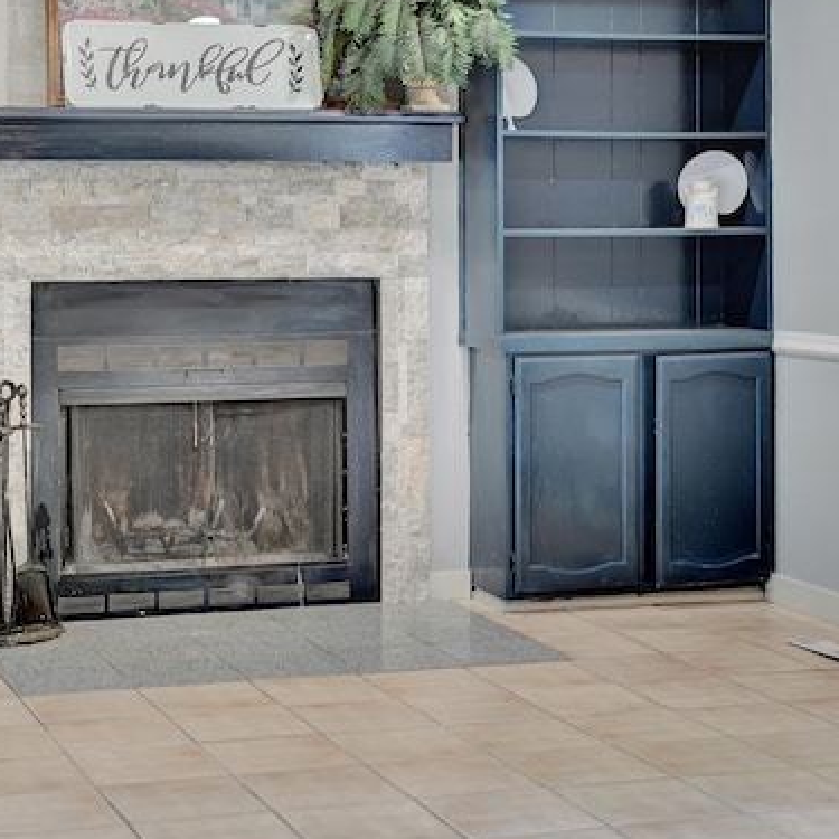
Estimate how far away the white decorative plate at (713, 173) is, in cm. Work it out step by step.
Edge pixels: (676, 184), (749, 184)
Real size: about 25.3 cm
Size in the image = 749 - 676 = 73 px
Focal length: about 1990 px
Depth = focal length * real size / size in the image = 1990 * 25.3 / 73 = 689.7 cm
